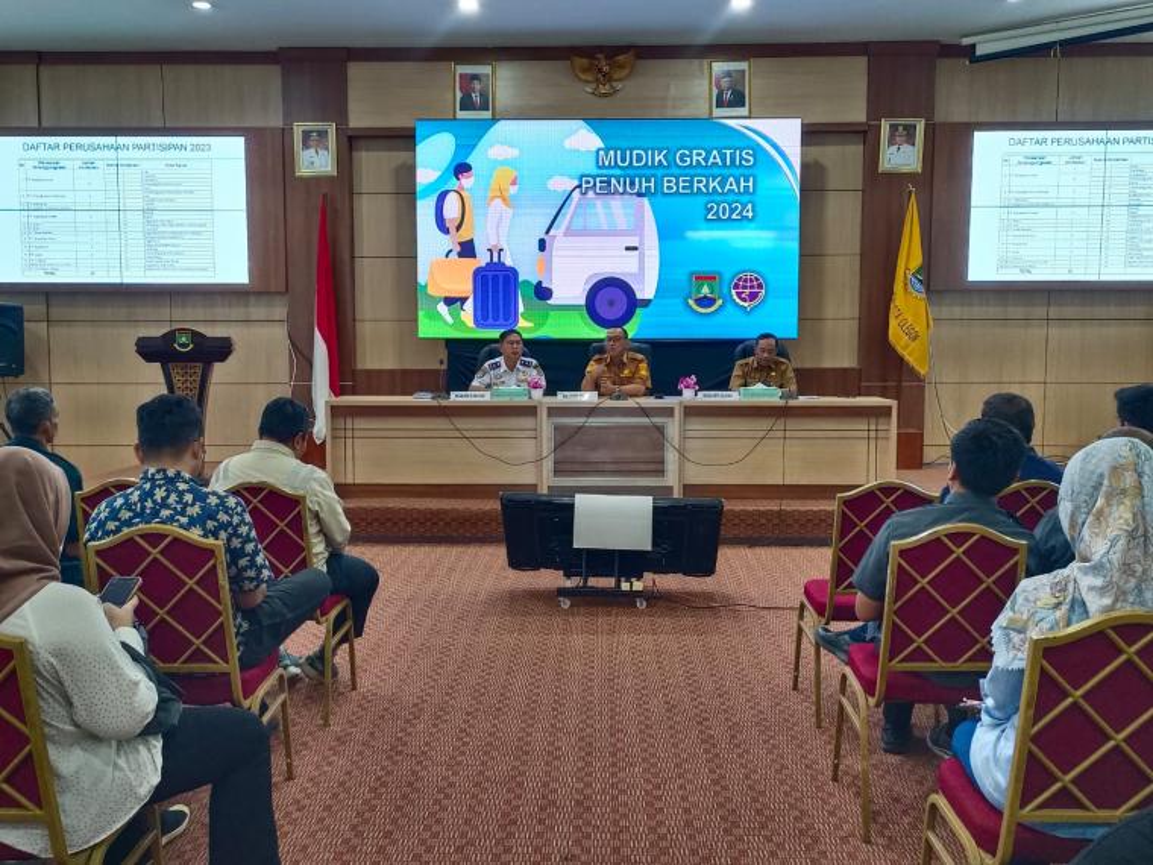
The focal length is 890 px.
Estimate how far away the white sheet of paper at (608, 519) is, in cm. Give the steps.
Endpoints: (573, 522), (652, 522)
Real size ≈ 34.1 cm
Size in the image = 652 − 573 = 79 px
Depth = focal length × real size ÷ size in the image = 890 × 34.1 ÷ 79 = 384.2 cm
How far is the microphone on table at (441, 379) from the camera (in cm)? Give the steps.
Endpoints: (441, 359), (440, 400)
Real size ≈ 31.9 cm
Size in the image = √((441 − 440)² + (400 − 359)²) = 41 px
Depth = focal length × real size ÷ size in the image = 890 × 31.9 ÷ 41 = 692.5 cm
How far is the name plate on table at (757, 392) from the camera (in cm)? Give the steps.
Endpoints: (738, 391), (782, 392)
Real size ≈ 25.9 cm
Size in the image = √((782 − 738)² + (392 − 391)²) = 44 px
Depth = focal length × real size ÷ size in the image = 890 × 25.9 ÷ 44 = 523.9 cm
